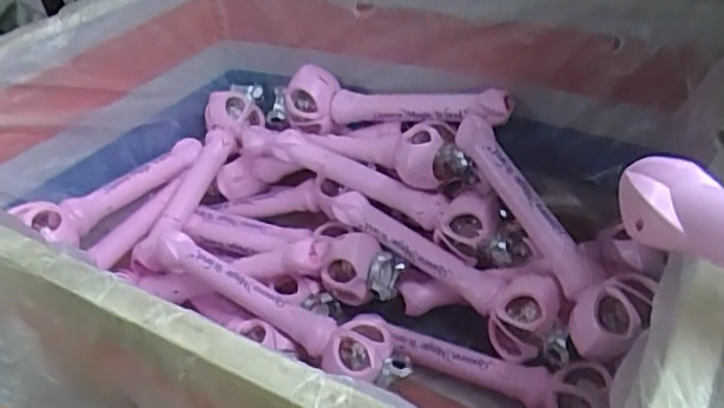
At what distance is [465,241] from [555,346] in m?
0.176

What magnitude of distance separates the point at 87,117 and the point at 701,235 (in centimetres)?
76.6

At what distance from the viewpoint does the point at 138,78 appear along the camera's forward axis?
90.3cm

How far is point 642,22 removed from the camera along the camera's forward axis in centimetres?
73.0

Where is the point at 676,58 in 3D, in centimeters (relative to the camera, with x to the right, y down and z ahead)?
(33.2, -15.4, 69.4)

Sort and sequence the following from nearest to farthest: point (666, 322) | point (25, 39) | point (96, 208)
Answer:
point (666, 322) → point (25, 39) → point (96, 208)

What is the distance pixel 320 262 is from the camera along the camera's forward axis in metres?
0.851

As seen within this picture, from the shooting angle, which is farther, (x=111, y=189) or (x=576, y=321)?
(x=111, y=189)

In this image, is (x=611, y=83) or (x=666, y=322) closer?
(x=666, y=322)

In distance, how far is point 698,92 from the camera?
67.9 centimetres

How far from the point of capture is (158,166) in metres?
0.973

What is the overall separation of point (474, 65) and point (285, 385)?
591mm

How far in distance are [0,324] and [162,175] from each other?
0.463m

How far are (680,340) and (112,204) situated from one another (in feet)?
2.481

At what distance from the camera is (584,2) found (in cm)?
72.3

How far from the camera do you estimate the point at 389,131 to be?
0.939 m

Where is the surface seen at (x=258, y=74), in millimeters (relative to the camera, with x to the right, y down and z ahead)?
(-170, -212, 1082)

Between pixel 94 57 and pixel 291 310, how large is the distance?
16.30 inches

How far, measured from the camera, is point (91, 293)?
41.8 centimetres

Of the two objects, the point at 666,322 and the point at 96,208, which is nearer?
the point at 666,322

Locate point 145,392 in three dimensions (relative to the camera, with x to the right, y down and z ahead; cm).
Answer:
(-16.0, 13.9, 48.6)

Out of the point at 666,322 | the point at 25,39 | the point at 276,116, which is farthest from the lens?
the point at 276,116

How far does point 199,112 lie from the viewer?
104.9 centimetres
